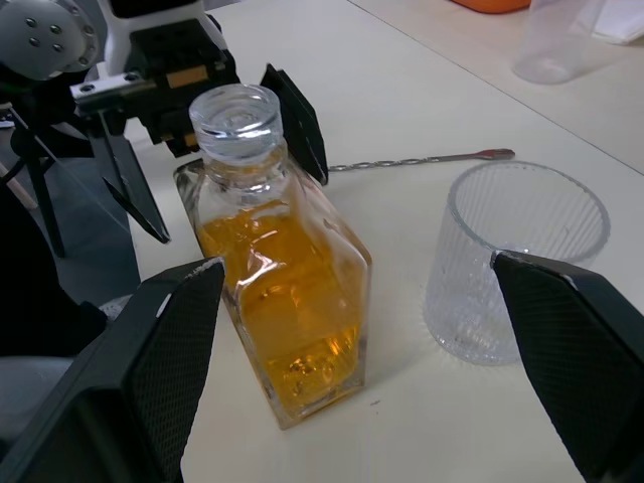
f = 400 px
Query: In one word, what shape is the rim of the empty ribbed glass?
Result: Round
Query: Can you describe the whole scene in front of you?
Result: A glass bottle of amber liquid stands on a pale tabletop beside an empty ribbed glass, with a long twisted metal utensil lying behind them. Another robotic gripper is near the neck of the bottle on the left, and your own dark gripper fingers show at the lower edges. A clear cup and part of an orange object are visible farther back.
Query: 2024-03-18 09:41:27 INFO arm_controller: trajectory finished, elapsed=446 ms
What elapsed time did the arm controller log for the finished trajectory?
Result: 446 ms
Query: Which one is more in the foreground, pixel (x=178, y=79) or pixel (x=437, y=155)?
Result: pixel (x=178, y=79)
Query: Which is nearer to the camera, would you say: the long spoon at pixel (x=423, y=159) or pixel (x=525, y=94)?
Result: long spoon at pixel (x=423, y=159)
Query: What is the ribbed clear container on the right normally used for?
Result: It is normally used for drinking beverages.
